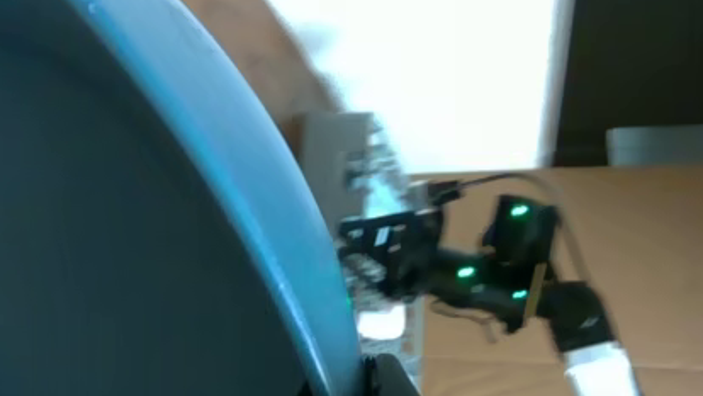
> please estimate depth for the point at column 338, row 143
81.5 cm
> Let me know how far beyond the point at column 247, row 220 the point at column 442, row 72 sits along the viewing direction.
78.7 cm
> Could you tell me how far apart the point at column 652, row 373 and the point at column 522, row 228 really are?
69.2 cm
> Camera-to-point at column 522, row 228 range?
57.0 cm
> the depth at the point at column 61, row 213?
13.1 cm
